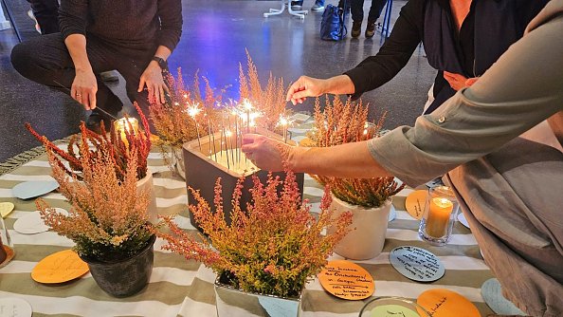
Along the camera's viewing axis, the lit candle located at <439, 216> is 1.3m out.
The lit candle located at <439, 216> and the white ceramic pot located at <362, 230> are 0.2m apart.
